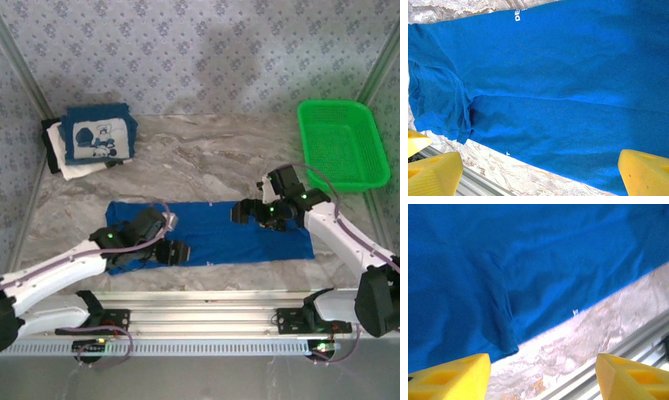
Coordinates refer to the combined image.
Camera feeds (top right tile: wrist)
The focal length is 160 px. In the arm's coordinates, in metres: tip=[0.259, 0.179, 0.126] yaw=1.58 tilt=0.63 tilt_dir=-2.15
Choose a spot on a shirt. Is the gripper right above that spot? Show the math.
Shirt: pixel (563, 82)
Spot straight below the gripper: (588, 119)
Gap right in the image ≈ -0.031 m
Gap up in the image ≈ 0.043 m
Image right, in the arm's axes = (cos(yaw), sin(yaw)) = (cos(1.58), sin(1.58)) = (-0.009, 1.000)
Image up, in the arm's axes = (-sin(yaw), cos(yaw)) = (-1.000, -0.009)
Move = gap right × image right + gap up × image up = -0.031 × (-0.009, 1.000) + 0.043 × (-1.000, -0.009) = (-0.043, -0.031) m
Goal = tip + move = (0.259, 0.179) + (-0.043, -0.031) = (0.216, 0.148) m
Distance to move = √((-0.043)² + (-0.031)²) = 0.053 m
Lined up (within 0.02 m)? 0.053 ≥ 0.02, so no
